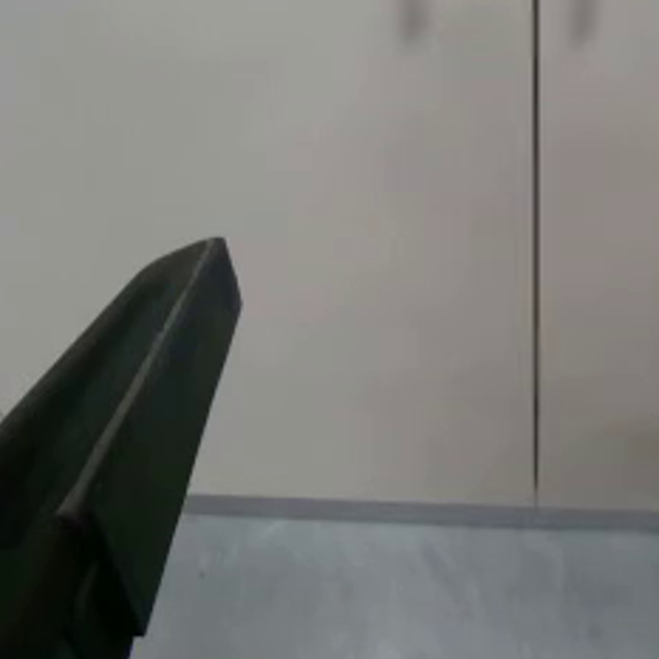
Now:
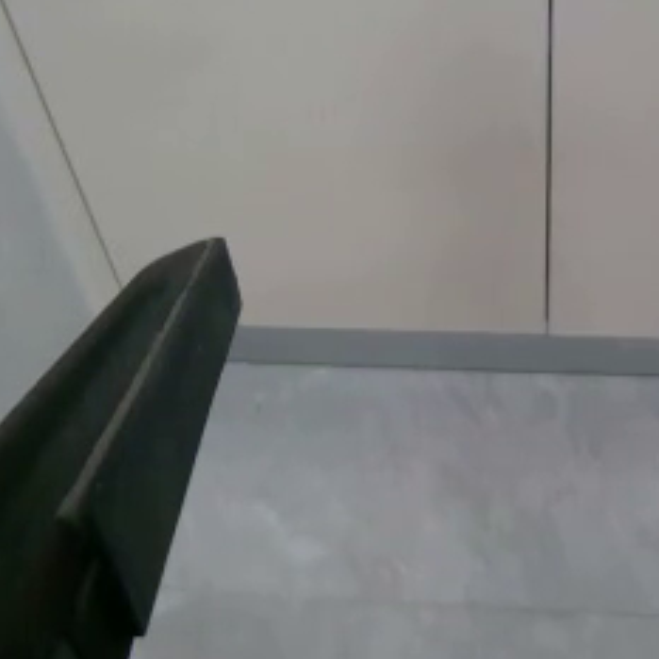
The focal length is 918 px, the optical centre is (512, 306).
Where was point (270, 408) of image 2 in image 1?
[214, 574]
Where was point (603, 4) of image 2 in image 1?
[606, 162]
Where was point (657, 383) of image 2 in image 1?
out of view
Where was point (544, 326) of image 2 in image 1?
[533, 498]
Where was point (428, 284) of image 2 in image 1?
[393, 453]
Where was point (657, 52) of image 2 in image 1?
out of view
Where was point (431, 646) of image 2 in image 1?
out of view
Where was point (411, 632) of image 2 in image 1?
out of view
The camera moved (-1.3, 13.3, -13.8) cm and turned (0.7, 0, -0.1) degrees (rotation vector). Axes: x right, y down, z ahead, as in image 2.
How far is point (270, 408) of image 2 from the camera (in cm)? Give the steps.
Same point in image 1: (214, 574)
Lens distortion: small
Without the rotation = (214, 574) rotated by (-0.7, 0, 0.1) degrees = (212, 586)
Disparity in y = 586 − 408 = 178 px
Pixels from centre = 586 − 306 = 280 px
Depth = (focal length × move down − pixels from centre × move ahead) ÷ disparity = (918 × 13.3 − 280 × (-13.8)) ÷ 178 = (12209.4 − (-3864)) ÷ 178 = 16073.4 ÷ 178 = 90.3 cm
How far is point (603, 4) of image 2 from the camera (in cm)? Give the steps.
Same point in image 1: (606, 162)
Lens distortion: small
Without the rotation = (606, 162) rotated by (-0.7, 0, 0.1) degrees = (606, 174)
Disparity in y = 174 − 4 = 170 px
Pixels from centre = 174 − 306 = -132 px
Depth = (focal length × move down − pixels from centre × move ahead) ÷ disparity = (918 × 13.3 − (-132) × (-13.8)) ÷ 170 = (12209.4 − 1821.6) ÷ 170 = 10387.8 ÷ 170 = 61.1 cm
